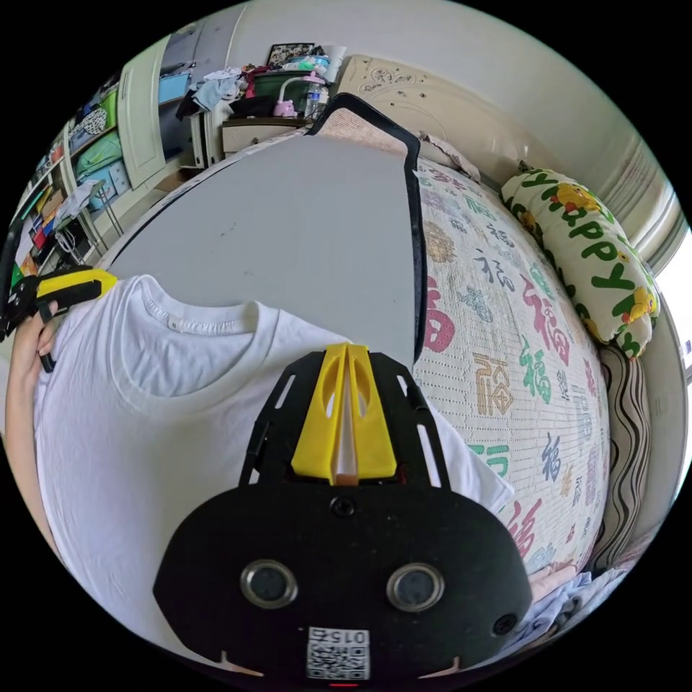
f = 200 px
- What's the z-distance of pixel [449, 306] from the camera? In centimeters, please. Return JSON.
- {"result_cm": 29.3}
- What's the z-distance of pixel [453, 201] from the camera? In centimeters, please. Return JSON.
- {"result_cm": 54.9}
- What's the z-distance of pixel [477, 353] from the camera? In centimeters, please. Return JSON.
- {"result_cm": 26.6}
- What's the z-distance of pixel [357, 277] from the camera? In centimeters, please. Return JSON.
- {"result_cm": 26.4}
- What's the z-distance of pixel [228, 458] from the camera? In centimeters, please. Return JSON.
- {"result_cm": 14.8}
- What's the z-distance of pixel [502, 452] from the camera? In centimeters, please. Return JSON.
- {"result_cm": 21.0}
